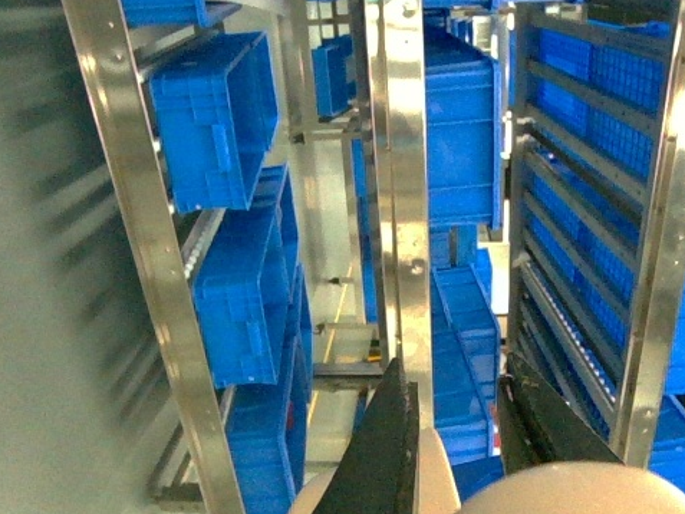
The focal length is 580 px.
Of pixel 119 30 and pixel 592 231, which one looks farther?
pixel 592 231

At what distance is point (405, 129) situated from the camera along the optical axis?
1.102 meters

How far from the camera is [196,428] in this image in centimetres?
161.4

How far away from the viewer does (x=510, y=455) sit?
0.084 metres

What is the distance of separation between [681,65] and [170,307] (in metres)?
1.256

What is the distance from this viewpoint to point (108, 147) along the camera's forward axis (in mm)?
1192

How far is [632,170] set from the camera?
1.480 meters

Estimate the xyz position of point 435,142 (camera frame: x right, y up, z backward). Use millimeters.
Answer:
(187, 228, -1142)

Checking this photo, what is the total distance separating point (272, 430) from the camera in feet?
5.404

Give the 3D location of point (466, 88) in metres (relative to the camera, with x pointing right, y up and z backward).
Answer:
(0.236, 0.322, -1.080)

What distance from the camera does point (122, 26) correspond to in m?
1.091

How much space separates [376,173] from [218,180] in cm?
39.5

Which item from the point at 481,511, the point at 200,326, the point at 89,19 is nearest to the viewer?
the point at 481,511

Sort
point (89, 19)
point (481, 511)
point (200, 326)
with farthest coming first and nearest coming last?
point (200, 326) > point (89, 19) > point (481, 511)

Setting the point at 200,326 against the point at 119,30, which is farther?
the point at 200,326

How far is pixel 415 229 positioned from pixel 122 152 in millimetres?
616

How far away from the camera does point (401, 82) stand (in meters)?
1.058

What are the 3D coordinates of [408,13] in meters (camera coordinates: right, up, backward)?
(0.116, 0.428, -0.997)

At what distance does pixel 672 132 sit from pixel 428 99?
0.563 meters

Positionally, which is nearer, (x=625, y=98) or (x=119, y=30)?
(x=119, y=30)

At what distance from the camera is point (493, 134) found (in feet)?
3.637

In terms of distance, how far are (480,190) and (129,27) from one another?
75.2cm

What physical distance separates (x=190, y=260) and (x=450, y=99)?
755 millimetres
